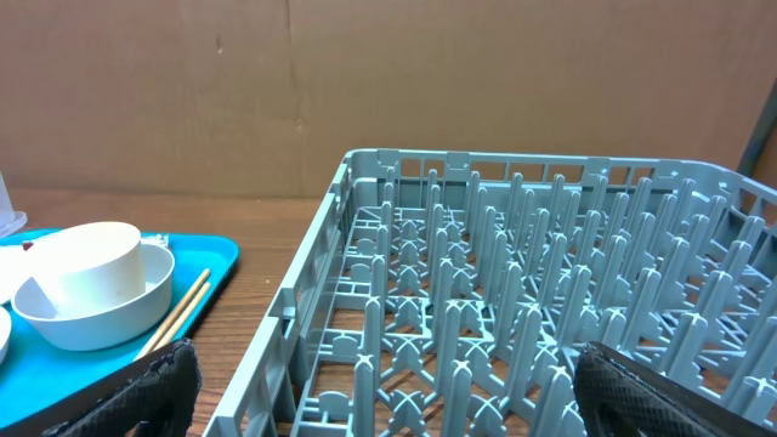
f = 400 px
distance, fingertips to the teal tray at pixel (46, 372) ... 35.8 cm
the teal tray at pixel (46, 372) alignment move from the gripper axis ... left by 27.2 cm and down by 17.1 cm
